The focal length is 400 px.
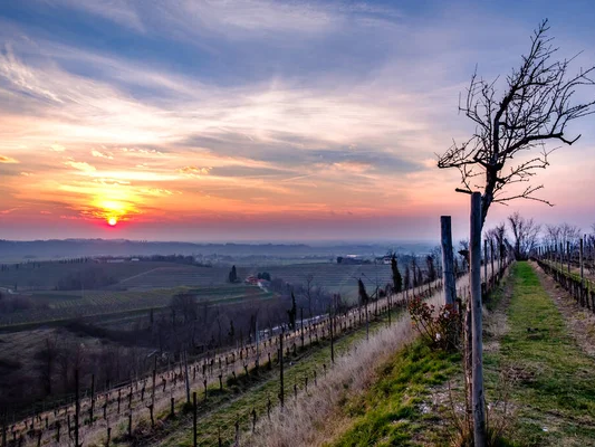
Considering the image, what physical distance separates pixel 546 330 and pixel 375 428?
854 cm

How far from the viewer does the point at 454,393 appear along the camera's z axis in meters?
6.33

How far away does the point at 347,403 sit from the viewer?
27.6 ft

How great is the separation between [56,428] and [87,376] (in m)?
30.0

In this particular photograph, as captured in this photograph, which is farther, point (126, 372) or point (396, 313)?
point (126, 372)

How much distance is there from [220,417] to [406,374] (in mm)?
7538

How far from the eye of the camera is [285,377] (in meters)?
16.2

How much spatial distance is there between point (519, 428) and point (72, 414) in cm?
2555

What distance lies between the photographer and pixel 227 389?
52.4ft

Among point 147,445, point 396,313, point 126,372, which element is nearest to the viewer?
point 147,445

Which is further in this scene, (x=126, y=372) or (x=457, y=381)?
(x=126, y=372)

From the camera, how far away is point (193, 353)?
126 feet

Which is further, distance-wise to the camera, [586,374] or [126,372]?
[126,372]

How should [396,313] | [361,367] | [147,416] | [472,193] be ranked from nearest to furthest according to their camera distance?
[472,193]
[361,367]
[147,416]
[396,313]

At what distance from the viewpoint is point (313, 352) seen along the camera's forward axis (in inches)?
784

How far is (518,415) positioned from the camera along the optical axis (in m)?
5.42

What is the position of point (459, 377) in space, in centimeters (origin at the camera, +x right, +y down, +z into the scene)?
(294, 279, 721)

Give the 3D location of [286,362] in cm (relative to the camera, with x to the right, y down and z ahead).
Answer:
(-54, 665, 1891)

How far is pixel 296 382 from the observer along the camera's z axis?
14.4m

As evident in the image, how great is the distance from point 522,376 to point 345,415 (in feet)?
11.1

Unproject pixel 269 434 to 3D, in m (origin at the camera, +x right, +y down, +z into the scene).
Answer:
(-0.61, 4.59, 8.62)

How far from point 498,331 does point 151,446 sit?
1091 centimetres

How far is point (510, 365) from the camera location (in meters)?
7.94
